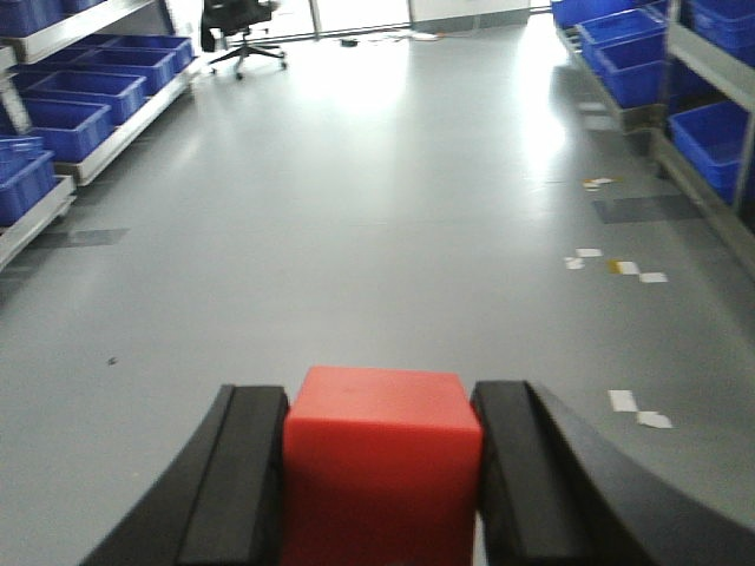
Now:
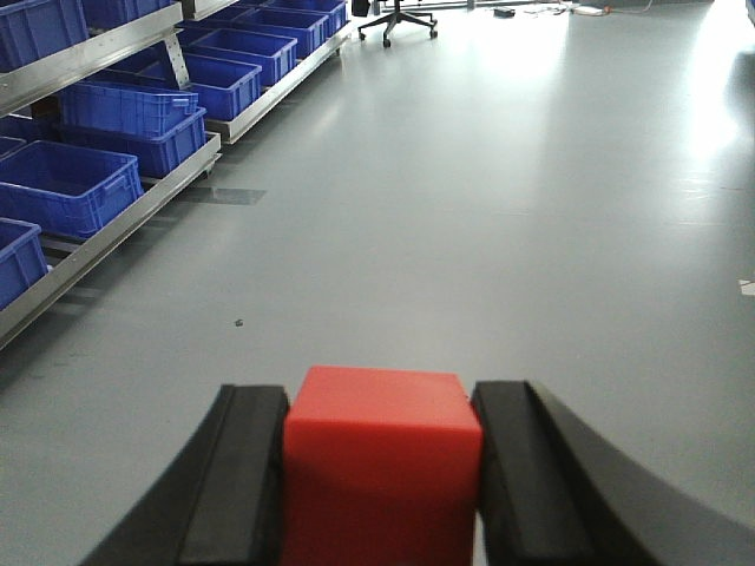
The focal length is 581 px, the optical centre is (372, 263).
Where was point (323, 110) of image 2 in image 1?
[181, 144]
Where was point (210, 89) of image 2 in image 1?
[54, 131]
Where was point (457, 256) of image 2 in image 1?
[330, 268]
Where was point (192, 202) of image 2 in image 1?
[48, 248]
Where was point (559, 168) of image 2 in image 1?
[415, 178]
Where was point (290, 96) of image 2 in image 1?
[145, 133]
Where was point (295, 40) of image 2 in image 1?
[142, 78]
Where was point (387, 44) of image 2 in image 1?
[240, 76]
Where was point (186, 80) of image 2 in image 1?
[27, 125]
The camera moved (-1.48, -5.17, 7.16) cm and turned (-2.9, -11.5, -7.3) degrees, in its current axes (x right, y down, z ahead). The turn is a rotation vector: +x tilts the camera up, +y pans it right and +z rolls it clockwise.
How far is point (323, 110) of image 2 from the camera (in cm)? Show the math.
Same point in image 1: (181, 144)
Lens distortion: small
Corrected for the turn = (181, 144) rotated by (2.9, 11.5, 7.3) degrees = (320, 103)
Parallax in y = 103 − 110 = -7 px, too small to triangulate
Depth by eye ≈ 328.4 cm
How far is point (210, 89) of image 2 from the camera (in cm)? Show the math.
Same point in image 1: (54, 131)
Lens distortion: small
Corrected for the turn = (54, 131) rotated by (2.9, 11.5, 7.3) degrees = (208, 82)
Parallax in y = 82 − 89 = -7 px, too small to triangulate
Depth by eye ≈ 261.2 cm
